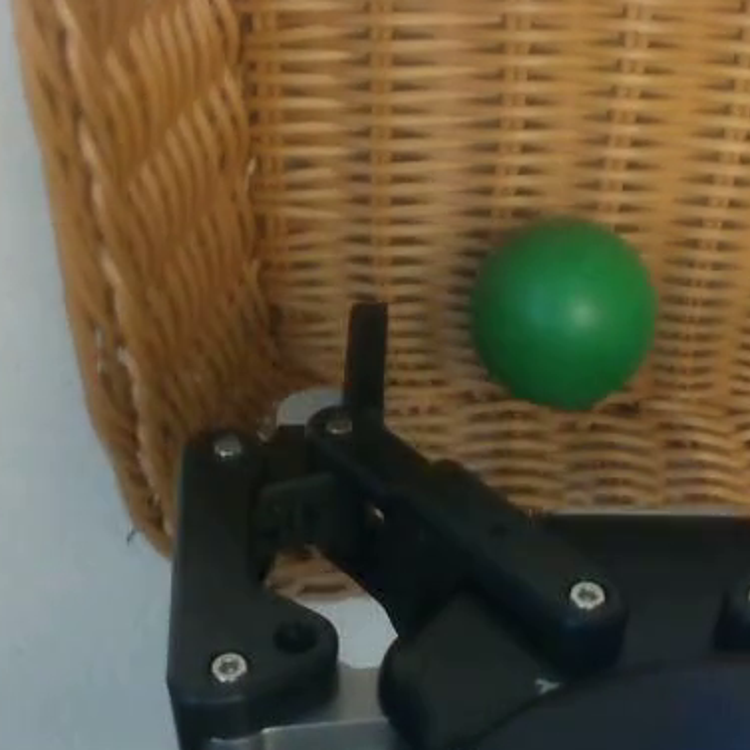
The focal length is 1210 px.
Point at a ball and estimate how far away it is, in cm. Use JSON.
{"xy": [563, 313], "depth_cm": 27.1}
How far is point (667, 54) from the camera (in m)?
0.268
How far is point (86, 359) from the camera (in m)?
0.260
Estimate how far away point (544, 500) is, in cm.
32.5
